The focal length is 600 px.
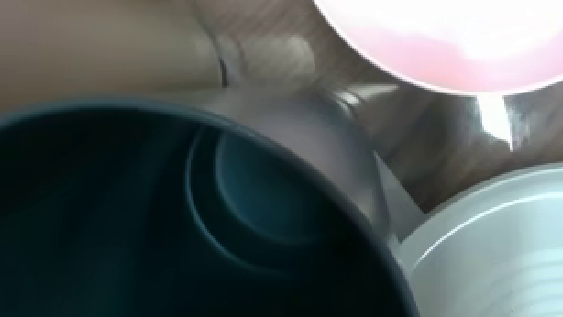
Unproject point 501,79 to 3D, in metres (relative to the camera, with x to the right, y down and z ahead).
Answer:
(0.070, -0.025, 0.185)

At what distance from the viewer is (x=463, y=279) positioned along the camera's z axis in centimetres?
23.3

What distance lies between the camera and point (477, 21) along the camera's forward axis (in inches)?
8.12

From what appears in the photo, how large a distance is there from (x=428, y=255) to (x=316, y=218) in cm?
4.7

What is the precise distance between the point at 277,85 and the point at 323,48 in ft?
0.082

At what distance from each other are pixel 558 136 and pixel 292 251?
0.397ft

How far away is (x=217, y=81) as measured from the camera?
252 millimetres

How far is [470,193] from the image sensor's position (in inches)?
8.55

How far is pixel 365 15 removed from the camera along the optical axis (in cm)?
19.7

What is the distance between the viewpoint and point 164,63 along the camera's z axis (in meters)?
0.198

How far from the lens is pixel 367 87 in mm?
254

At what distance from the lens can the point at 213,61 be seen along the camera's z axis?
0.826 ft

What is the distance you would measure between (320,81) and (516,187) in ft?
0.308

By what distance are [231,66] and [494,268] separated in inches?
5.48

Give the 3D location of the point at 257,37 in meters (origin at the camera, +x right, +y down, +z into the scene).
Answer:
(-0.009, -0.050, 0.262)

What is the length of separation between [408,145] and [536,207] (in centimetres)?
6.0

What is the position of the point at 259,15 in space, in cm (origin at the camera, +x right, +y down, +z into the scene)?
(-0.8, -5.9, 26.1)

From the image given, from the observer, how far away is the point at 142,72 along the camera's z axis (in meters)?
0.179
